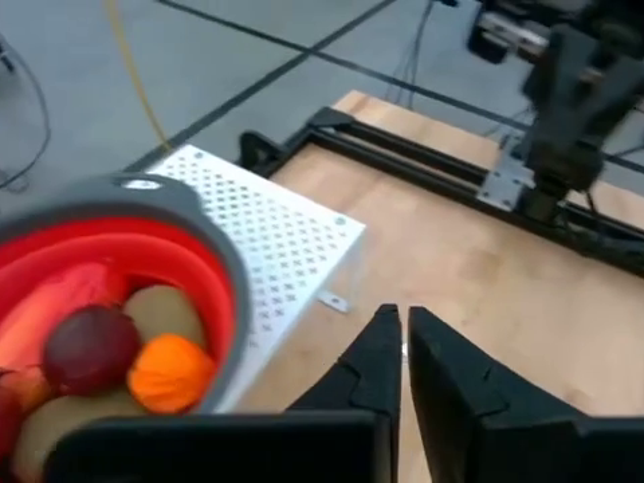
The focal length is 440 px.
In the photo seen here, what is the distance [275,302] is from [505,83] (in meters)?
2.81

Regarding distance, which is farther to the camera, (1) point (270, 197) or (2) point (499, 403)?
(1) point (270, 197)

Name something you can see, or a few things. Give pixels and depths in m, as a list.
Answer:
- bowl (226, 279): 0.281 m

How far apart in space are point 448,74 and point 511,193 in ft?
7.83

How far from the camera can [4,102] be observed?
2.37m

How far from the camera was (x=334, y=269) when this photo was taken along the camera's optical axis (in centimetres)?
37.5

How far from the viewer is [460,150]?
71.0cm

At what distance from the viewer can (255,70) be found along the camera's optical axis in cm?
270.7

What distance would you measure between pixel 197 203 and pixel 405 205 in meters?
0.38

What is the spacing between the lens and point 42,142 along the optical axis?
2.15 m

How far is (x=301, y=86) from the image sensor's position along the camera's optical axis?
2.58 metres

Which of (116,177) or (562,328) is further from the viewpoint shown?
(562,328)

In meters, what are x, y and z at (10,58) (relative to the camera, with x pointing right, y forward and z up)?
(-1.796, 2.670, 1.059)

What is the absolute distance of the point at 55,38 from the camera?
9.416 feet

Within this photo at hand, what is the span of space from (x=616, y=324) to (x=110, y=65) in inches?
116.01

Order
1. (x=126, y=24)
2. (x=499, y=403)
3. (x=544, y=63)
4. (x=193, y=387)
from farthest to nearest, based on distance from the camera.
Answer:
(x=126, y=24) → (x=544, y=63) → (x=193, y=387) → (x=499, y=403)

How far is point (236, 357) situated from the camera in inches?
8.91

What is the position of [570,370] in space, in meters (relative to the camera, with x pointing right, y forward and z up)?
(0.274, 0.451, -0.143)
